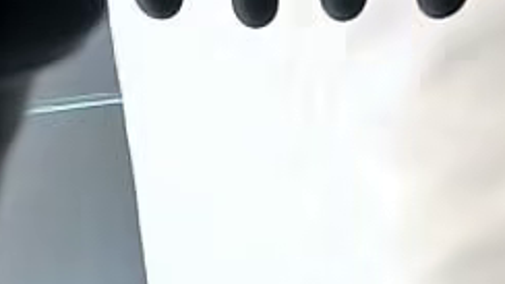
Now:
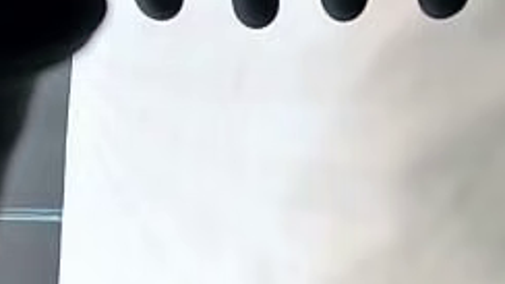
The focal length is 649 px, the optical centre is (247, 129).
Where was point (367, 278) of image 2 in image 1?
out of view
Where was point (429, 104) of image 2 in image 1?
out of view
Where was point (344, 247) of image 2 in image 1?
out of view
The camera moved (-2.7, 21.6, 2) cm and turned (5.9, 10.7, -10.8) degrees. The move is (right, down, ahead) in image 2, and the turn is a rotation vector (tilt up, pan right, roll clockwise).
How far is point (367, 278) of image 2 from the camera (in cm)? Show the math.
In image 1: out of view, so can't triangulate
Estimated depth ≈ 25.2 cm
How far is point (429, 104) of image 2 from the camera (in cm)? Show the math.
In image 1: out of view, so can't triangulate
Estimated depth ≈ 23.7 cm
